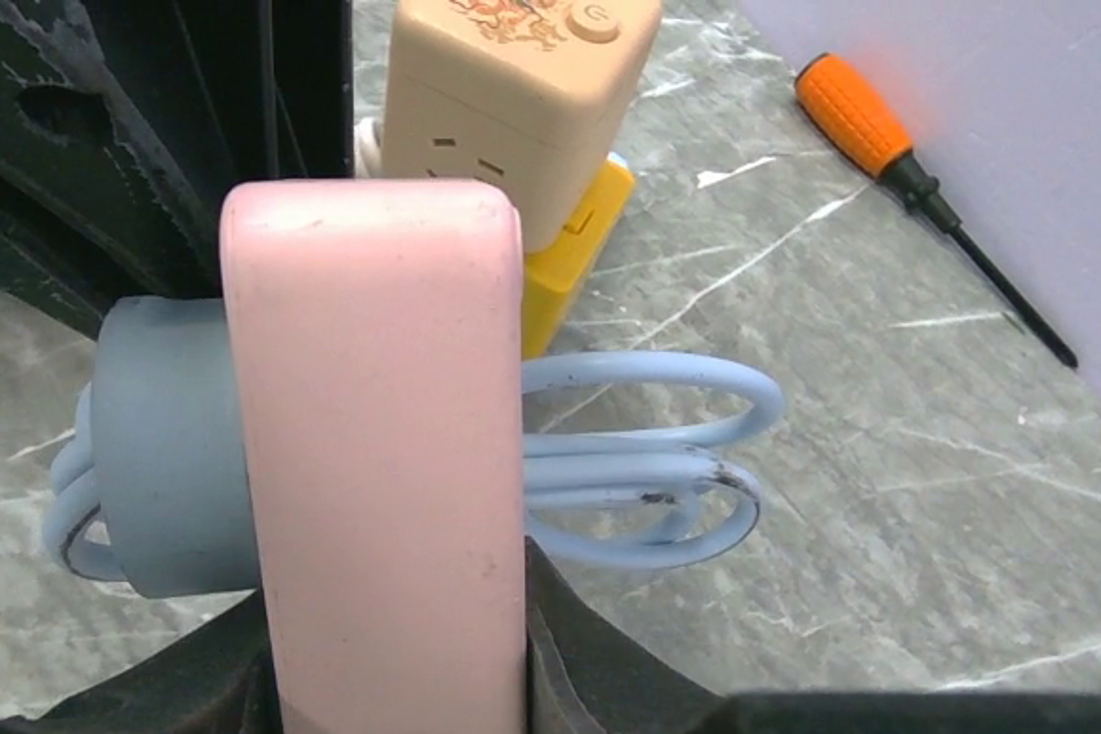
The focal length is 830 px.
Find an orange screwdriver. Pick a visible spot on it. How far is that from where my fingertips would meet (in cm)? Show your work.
Where the fingertips would meet: pixel (428, 556), depth ≈ 14.9 cm
Orange screwdriver: pixel (839, 99), depth ≈ 39.4 cm
Ahead = object depth − fingertip depth = 39.4 − 14.9 = 24.5 cm
Right of the fingertips ≈ 18.8 cm
Down from the fingertips ≈ -18.8 cm
Distance = √(ahead² + right² + down²) = √(24.5² + 18.8² + (-18.8)²) = 36.2 cm
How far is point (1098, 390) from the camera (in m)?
0.362
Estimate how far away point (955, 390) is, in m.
0.354
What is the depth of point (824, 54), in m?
0.400
